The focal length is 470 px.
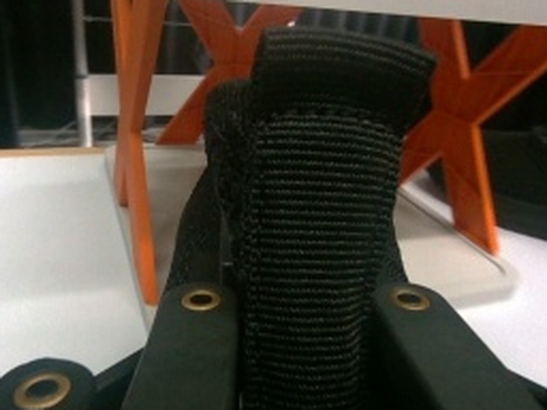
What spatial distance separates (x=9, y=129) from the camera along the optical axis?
1.508 meters

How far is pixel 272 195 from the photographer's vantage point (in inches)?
2.79

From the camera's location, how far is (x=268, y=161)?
7.1 centimetres

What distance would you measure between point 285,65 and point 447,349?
47 millimetres

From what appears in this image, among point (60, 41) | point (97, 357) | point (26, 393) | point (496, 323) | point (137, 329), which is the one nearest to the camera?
point (26, 393)

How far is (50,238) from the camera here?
0.965 ft

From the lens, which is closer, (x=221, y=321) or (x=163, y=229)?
(x=221, y=321)

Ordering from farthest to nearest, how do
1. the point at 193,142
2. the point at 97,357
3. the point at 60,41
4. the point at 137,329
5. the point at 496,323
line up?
the point at 60,41 → the point at 193,142 → the point at 496,323 → the point at 137,329 → the point at 97,357

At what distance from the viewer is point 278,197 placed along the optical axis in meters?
0.071

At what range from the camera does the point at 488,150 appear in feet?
1.338

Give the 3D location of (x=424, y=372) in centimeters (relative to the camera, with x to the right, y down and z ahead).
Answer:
(2.0, 2.2, 6.2)

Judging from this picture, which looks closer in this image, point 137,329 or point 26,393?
point 26,393

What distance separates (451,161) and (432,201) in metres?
0.076

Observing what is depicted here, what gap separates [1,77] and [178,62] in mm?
799

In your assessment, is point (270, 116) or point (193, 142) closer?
point (270, 116)

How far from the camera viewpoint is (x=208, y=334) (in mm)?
68

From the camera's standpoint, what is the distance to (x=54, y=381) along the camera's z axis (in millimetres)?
61

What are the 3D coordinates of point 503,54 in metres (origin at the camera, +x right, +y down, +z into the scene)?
(0.146, -0.096, 0.310)

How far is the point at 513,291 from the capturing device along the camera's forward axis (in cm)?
30.9

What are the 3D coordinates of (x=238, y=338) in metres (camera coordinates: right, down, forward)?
(-0.005, 0.020, 0.070)

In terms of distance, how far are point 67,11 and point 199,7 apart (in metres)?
1.403

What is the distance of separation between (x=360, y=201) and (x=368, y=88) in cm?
1.7
